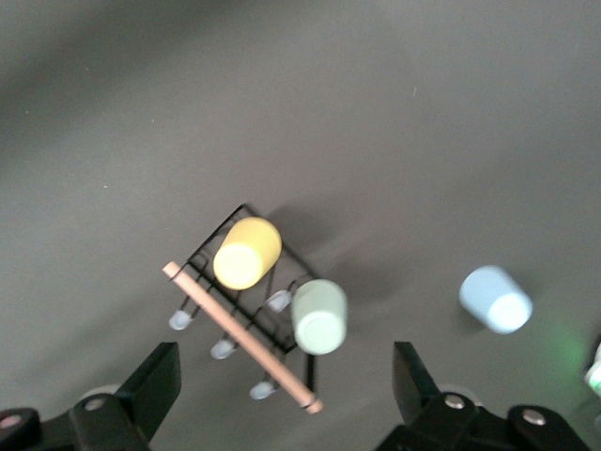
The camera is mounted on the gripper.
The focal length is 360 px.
The z-distance from the camera to the spot at pixel <455, 321> is 600 mm.
In terms of distance to the camera, between the spot at pixel <472, 152> and the spot at pixel <348, 386> the larger belongs to the spot at pixel <348, 386>.
The distance between the camera and the spot at pixel <315, 226> comes out to 565 mm.
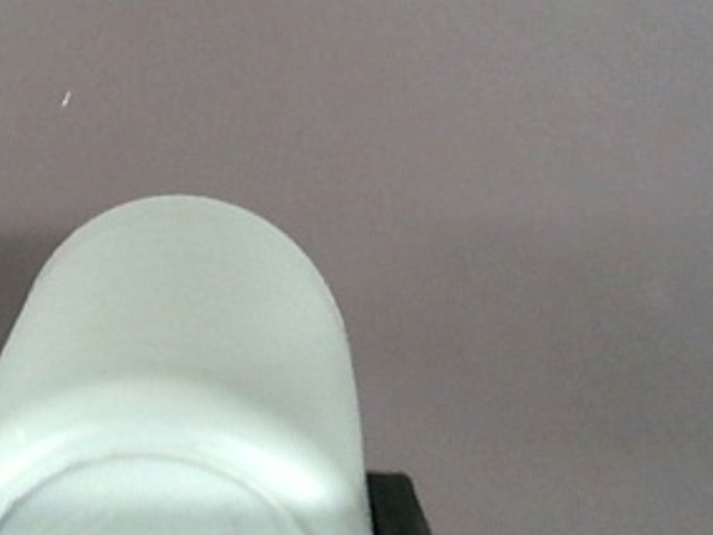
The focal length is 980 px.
The z-distance from the camera to the spot at pixel <616, 81> is 356 mm.
The distance between the camera and the spot at pixel <528, 224> comes out to 368 mm.
